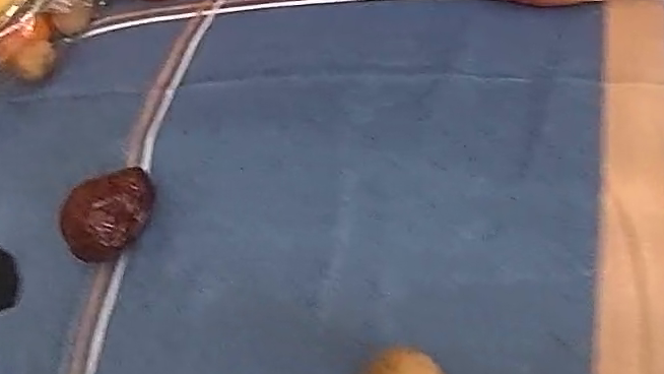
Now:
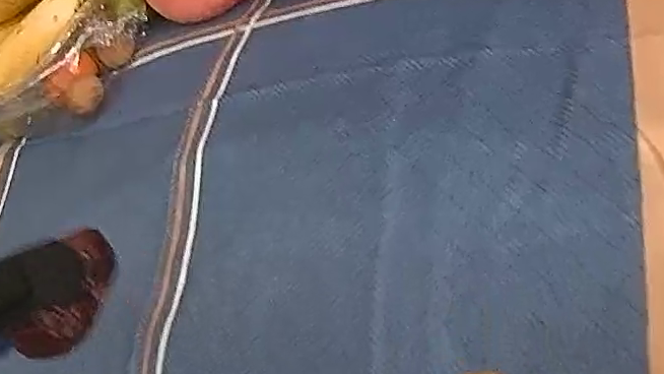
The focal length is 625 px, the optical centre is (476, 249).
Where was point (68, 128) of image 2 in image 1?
[14, 92]
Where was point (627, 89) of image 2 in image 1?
[597, 135]
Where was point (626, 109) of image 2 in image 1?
[594, 155]
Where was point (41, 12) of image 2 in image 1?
out of view
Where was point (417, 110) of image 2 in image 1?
[379, 127]
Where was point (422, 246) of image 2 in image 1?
[372, 272]
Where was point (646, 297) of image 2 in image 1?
[594, 350]
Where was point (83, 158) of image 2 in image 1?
[27, 127]
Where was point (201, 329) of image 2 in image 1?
[136, 329]
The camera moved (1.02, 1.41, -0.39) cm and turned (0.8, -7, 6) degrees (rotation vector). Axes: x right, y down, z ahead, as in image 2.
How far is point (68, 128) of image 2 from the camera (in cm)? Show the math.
Match in image 1: (14, 92)
Lens distortion: too large to triangulate
Estimated depth ≈ 32.9 cm
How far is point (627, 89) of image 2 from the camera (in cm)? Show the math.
Match in image 1: (597, 135)
Lens distortion: too large to triangulate
Estimated depth ≈ 21.3 cm
